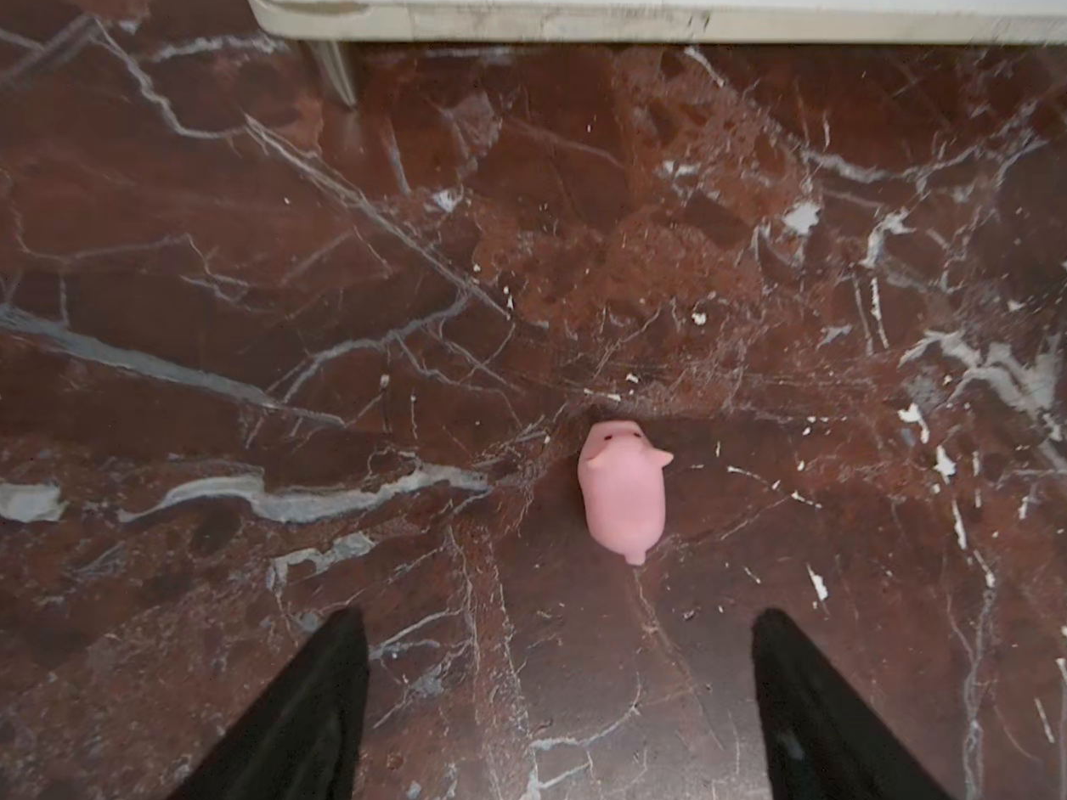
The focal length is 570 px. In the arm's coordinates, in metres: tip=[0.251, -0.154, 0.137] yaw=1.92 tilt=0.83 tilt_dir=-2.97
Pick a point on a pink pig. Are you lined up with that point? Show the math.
Pink pig: pixel (618, 472)
Going straight down, the gripper lands at: (498, 585)
Offset right in the picture ≈ 0.039 m
Offset up in the picture ≈ 0.037 m
Picture right, in the arm's axes = (cos(yaw), sin(yaw)) = (cos(1.92), sin(1.92)) = (-0.342, 0.940)
Picture up, in the arm's axes = (-sin(yaw), cos(yaw)) = (-0.940, -0.342)
Move = offset right * picture right + offset up * picture up = 0.039 * (-0.342, 0.940) + 0.037 * (-0.940, -0.342) = (-0.048, 0.024) m
New position = tip + move = (0.251, -0.154) + (-0.048, 0.024) = (0.203, -0.130) m
Distance to move = sqrt((-0.048)^2 + 0.024^2) = 0.054 m
Lined up (within 0.02 m)? 0.054 >= 0.02, so no
